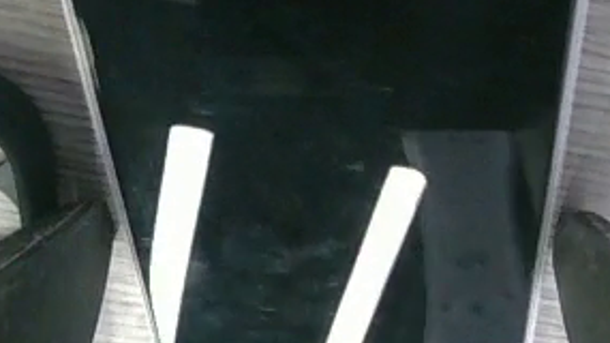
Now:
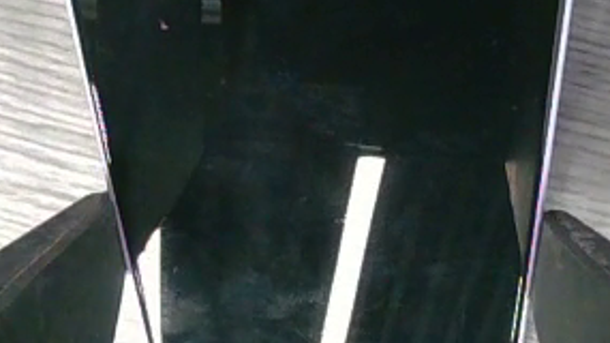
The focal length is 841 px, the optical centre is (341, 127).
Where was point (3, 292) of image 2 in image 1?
on the gripper
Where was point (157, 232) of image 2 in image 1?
moved
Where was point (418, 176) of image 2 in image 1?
moved
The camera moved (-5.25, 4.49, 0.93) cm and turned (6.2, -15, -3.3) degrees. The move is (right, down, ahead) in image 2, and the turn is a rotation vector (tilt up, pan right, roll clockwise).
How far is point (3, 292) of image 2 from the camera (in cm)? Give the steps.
In image 1: it moves with the camera, so can't triangulate
Depth by eye: about 10.0 cm
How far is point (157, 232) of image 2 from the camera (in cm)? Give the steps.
In image 1: it moved, so can't triangulate
Depth by eye: about 13.9 cm
